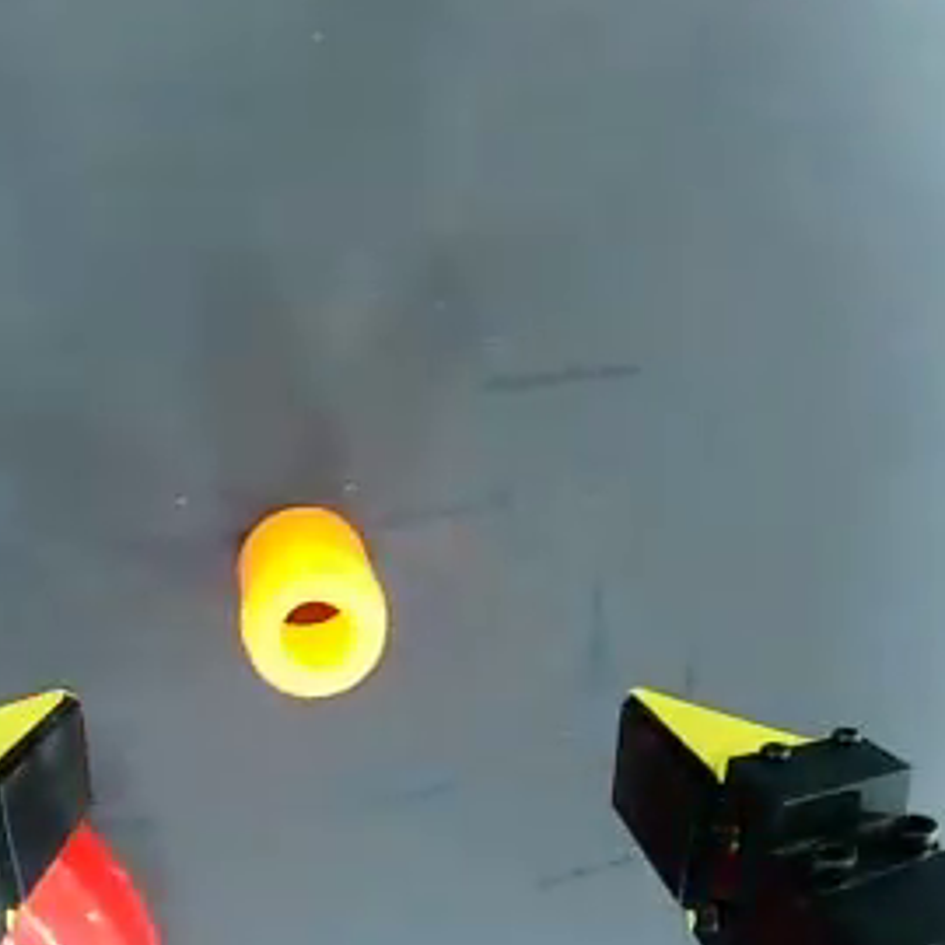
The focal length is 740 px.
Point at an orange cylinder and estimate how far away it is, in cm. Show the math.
Location: (323, 575)
Edges: (243, 603), (386, 603)
Apparent size = 386 - 243 = 143 px
Physical size ≈ 2.8 cm
Depth = focal length × physical size / apparent size = 740 × 2.8 / 143 = 14.5 cm
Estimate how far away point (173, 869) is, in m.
0.191
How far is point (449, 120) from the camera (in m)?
0.189
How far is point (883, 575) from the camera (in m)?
0.224
